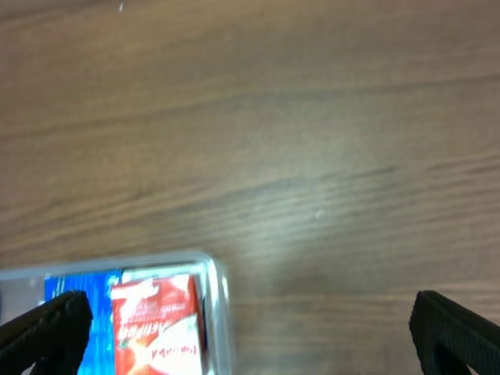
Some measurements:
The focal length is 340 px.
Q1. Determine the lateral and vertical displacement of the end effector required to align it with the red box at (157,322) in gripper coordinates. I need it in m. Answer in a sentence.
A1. To center the red box at (157,322) on the tool axis, the gripper moves 0.073 metres left and 0.146 metres down.

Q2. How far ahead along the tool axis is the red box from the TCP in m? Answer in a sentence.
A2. The approach depth from the fingertips to the red box is about 0.133 metres.

